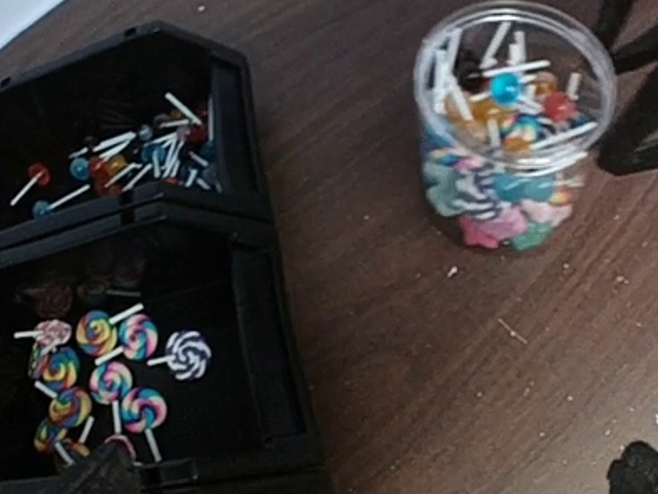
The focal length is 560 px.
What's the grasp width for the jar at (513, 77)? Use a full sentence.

A gripper closing on the jar at (513, 77) needs an opening of about 7.8 cm.

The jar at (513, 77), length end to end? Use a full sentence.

The actual length of the jar at (513, 77) is close to 12.2 cm.

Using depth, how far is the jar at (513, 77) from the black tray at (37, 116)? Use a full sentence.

As the crow flies, the jar at (513, 77) to the black tray at (37, 116) is 28.4 cm.

